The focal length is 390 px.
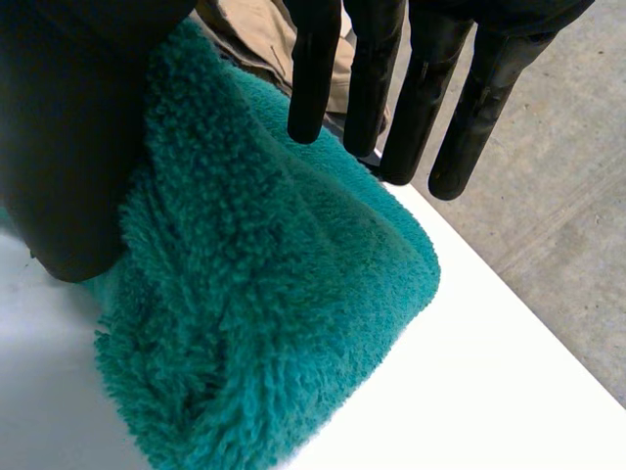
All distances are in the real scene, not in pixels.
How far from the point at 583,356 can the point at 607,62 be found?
1.342 ft

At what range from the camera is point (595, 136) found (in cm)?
53.3

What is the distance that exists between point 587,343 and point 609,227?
158mm

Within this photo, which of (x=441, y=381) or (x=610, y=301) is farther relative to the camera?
(x=610, y=301)

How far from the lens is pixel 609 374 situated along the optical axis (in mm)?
493

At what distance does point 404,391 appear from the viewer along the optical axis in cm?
18.0

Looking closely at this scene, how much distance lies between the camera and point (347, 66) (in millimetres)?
472

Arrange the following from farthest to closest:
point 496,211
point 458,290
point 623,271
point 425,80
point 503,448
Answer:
1. point 496,211
2. point 623,271
3. point 458,290
4. point 503,448
5. point 425,80

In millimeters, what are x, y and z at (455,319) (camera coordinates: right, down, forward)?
(112, 67, 294)

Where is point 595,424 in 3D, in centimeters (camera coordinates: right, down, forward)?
(24.9, 16.8, 33.3)

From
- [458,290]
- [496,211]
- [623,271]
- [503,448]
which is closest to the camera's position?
[503,448]

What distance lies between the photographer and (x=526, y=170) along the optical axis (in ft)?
1.918

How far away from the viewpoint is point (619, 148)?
0.515 metres

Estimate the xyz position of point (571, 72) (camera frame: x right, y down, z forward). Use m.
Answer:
(0.385, -0.233, 0.561)

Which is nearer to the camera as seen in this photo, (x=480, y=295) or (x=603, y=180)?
(x=480, y=295)

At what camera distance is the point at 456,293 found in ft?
1.139

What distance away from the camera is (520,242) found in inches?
22.74

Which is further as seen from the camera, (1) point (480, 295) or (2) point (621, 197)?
(2) point (621, 197)

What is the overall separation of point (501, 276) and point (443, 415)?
1.529 ft

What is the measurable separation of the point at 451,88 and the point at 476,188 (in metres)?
0.188

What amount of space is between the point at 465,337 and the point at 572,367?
0.905 feet

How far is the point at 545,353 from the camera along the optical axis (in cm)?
40.5

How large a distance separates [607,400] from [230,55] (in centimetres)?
56.9
